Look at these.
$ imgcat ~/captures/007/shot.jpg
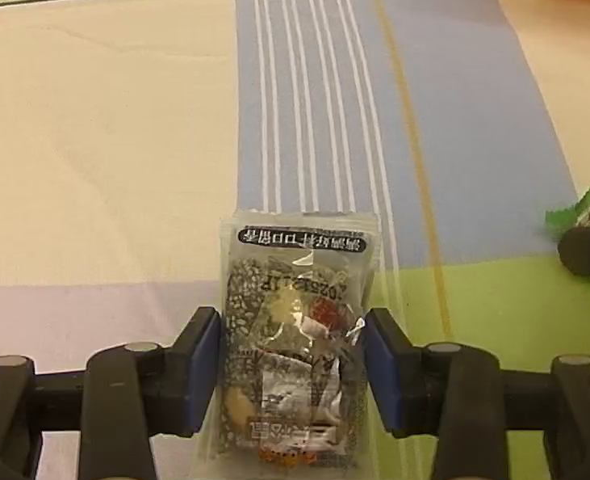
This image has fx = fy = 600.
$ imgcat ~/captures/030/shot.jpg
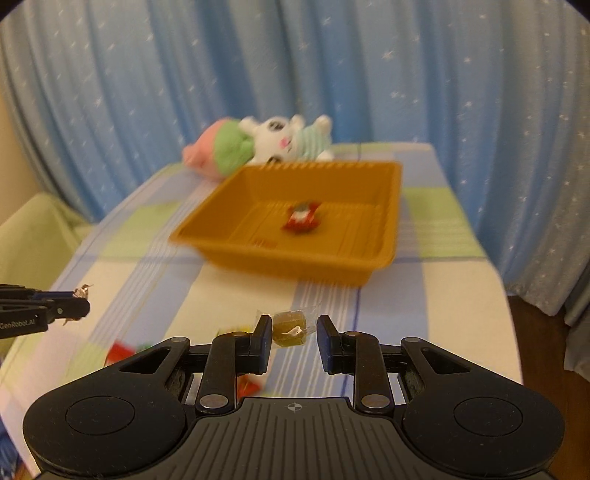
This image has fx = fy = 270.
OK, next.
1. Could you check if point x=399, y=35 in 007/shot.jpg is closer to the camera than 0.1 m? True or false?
False.
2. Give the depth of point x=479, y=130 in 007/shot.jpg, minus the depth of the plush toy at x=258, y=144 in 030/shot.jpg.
-0.252 m.
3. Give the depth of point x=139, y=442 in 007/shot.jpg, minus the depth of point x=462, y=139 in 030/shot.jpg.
-0.557 m.
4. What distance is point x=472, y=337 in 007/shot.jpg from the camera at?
0.215 m.
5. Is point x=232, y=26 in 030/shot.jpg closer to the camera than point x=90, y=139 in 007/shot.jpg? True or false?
False.
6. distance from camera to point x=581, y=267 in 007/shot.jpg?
0.217 m.
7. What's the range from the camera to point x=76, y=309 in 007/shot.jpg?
0.216 m.
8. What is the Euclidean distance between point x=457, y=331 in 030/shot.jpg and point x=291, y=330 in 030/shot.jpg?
0.198 m.
